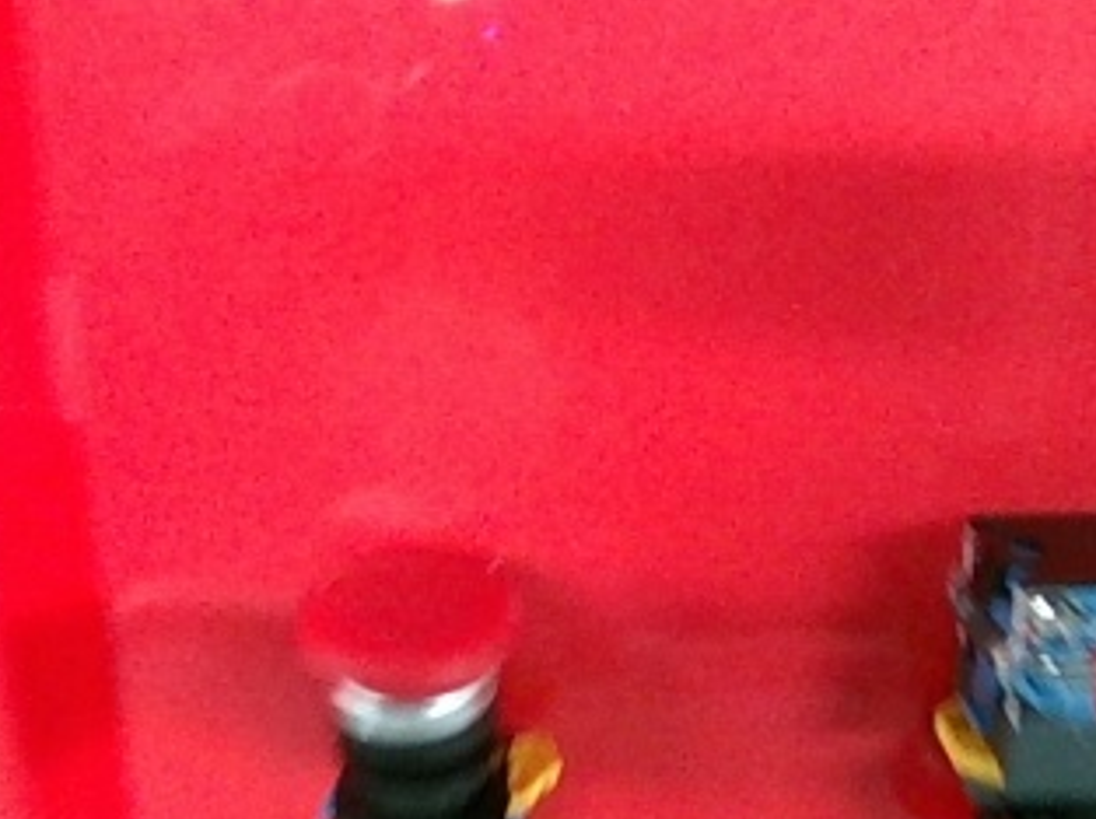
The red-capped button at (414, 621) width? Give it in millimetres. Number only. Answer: 27
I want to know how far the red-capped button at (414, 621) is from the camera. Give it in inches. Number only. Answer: 9.4
